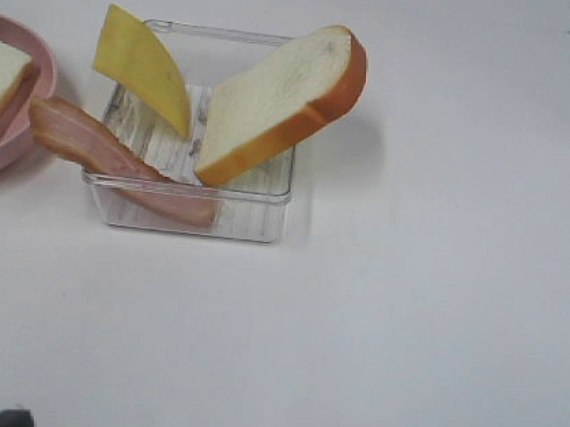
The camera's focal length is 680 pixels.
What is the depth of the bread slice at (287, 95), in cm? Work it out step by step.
True span ≈ 13.1 cm
Opposite edges: (200, 149), (363, 49)
Span in pixels = √((363 - 200)² + (149 - 49)²) = 191 px
Depth = focal length × true span / span in pixels = 680 × 13.1 / 191 = 46.6 cm
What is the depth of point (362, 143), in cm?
53.4
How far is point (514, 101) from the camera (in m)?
0.58
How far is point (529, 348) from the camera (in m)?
0.42
